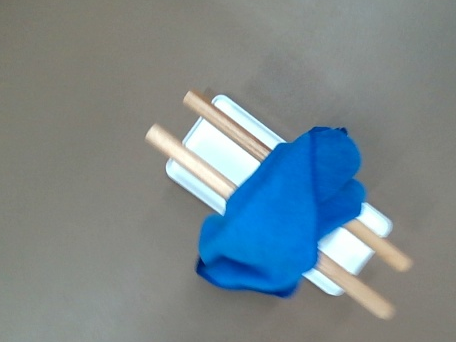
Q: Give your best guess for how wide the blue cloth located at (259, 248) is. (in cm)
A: 7
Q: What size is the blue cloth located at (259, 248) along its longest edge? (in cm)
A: 19
